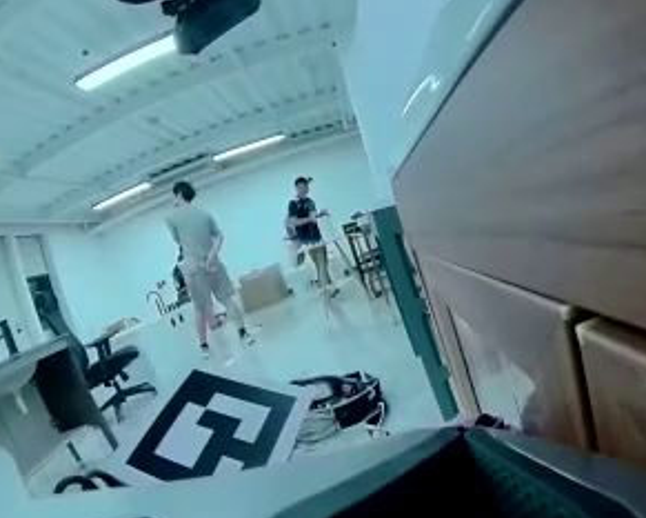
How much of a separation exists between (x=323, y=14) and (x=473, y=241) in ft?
12.266

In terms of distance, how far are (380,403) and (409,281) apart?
0.609 m

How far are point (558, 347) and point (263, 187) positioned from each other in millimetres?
5429

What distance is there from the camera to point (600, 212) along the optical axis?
1.89 inches

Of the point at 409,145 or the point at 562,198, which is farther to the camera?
the point at 409,145

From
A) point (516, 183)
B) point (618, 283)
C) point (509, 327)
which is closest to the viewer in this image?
point (618, 283)

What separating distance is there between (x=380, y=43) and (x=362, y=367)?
2978 millimetres

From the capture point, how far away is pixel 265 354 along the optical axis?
2919 millimetres

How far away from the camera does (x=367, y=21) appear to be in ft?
9.797

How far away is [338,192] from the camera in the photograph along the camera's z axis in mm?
5115

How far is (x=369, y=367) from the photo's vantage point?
177.9 cm

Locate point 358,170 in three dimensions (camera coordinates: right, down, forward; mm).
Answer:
(487, -1336, 5053)

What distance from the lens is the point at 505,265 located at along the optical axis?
0.352 ft

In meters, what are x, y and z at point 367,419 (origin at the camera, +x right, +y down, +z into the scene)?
(0.139, 0.620, 1.244)

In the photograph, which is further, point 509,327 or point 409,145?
point 409,145

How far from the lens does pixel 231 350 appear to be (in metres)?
3.549

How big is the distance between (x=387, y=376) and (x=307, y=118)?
4.192 meters

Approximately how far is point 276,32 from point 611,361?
12.868 ft

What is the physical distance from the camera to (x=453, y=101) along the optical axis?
10.7 cm

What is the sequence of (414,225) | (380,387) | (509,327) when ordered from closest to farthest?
(509,327), (414,225), (380,387)

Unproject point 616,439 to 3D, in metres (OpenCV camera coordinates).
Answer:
(0.073, 0.051, 0.058)

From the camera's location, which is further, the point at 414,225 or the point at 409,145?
the point at 414,225

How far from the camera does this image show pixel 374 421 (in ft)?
4.005
